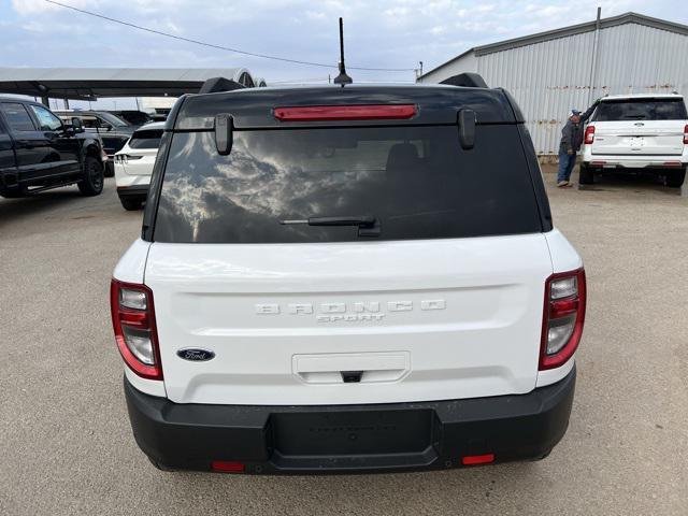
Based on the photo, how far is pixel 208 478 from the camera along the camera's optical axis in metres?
2.51

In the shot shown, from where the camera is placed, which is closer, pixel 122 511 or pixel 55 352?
pixel 122 511

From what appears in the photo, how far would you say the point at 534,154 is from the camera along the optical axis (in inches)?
77.9

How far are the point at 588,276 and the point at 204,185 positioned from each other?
192 inches

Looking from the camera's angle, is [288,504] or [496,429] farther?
[288,504]

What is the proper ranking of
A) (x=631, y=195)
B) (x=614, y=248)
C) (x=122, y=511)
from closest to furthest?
(x=122, y=511) → (x=614, y=248) → (x=631, y=195)

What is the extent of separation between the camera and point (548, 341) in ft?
6.24

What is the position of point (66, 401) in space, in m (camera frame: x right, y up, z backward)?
(-1.79, -0.93, -3.24)

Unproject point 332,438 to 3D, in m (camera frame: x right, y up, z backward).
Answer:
(-0.04, -0.67, -1.87)

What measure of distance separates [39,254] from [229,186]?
629 cm

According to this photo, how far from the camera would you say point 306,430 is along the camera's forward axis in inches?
73.0

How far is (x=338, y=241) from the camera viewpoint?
1.83 meters

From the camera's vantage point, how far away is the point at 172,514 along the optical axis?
2305 millimetres

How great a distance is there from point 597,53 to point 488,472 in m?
15.7

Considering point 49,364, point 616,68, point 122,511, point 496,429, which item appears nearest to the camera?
point 496,429

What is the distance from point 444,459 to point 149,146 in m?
8.64

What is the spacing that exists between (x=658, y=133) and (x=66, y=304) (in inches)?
420

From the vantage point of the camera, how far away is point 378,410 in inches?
72.9

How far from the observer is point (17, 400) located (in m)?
3.28

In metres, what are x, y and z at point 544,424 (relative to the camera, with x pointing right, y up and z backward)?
(0.76, -0.63, -1.89)

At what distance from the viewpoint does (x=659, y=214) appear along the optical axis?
8.84 metres

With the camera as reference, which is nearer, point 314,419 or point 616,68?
point 314,419

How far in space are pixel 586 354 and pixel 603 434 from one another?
1.01 metres
